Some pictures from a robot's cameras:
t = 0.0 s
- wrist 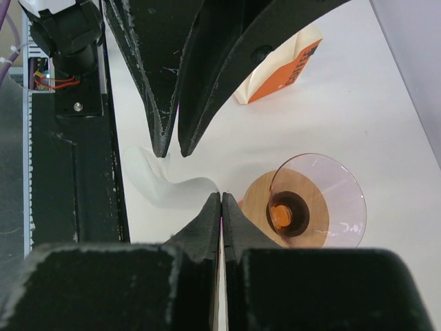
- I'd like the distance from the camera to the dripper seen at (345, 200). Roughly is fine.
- Approx. 12 in
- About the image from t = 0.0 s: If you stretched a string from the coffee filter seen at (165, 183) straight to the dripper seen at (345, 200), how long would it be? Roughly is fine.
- Approx. 11 in
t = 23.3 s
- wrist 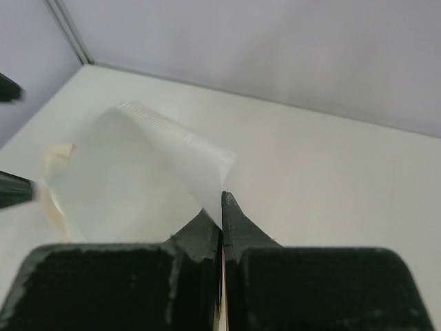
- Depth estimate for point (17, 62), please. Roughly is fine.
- Approx. 26 in
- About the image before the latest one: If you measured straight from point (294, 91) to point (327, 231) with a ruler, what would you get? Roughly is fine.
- Approx. 14 in
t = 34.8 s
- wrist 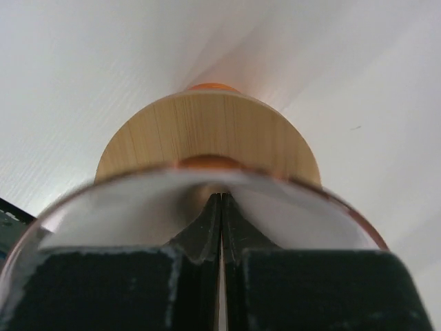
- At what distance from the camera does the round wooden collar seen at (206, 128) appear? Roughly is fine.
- Approx. 5 in
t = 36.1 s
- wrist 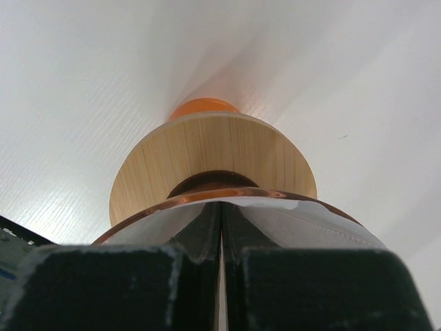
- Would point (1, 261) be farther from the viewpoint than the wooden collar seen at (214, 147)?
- Yep
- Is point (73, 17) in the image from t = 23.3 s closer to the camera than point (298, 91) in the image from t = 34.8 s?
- Nope
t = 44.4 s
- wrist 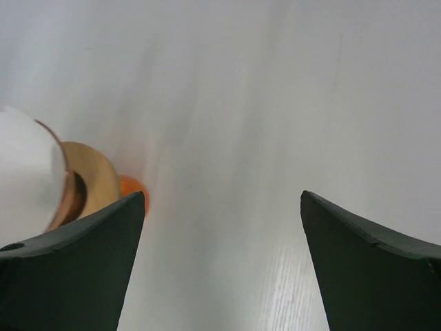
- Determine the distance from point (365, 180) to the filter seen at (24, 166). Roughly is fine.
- Approx. 16 in
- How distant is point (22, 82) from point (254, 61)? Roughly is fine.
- Approx. 16 in
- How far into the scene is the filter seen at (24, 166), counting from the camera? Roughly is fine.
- Approx. 8 in
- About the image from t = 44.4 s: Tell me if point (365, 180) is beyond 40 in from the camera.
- Nope
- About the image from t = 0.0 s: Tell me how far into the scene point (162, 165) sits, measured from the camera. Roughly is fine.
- Approx. 18 in
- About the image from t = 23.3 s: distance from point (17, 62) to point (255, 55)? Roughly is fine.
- Approx. 23 in
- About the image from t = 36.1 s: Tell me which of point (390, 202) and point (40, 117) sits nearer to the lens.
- Point (40, 117)
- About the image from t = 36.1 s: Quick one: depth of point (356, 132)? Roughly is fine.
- Approx. 12 in
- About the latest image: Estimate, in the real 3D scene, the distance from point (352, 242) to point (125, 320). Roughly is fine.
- Approx. 15 in
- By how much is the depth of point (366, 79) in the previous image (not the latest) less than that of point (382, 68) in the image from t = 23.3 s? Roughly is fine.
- 10 in
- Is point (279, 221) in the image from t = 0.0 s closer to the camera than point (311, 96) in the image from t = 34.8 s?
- Nope
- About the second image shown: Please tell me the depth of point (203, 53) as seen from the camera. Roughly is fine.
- Approx. 26 in
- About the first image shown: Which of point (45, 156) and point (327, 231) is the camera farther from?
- Point (45, 156)
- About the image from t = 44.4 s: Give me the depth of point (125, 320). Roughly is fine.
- Approx. 14 in
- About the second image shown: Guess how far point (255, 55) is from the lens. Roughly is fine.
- Approx. 24 in
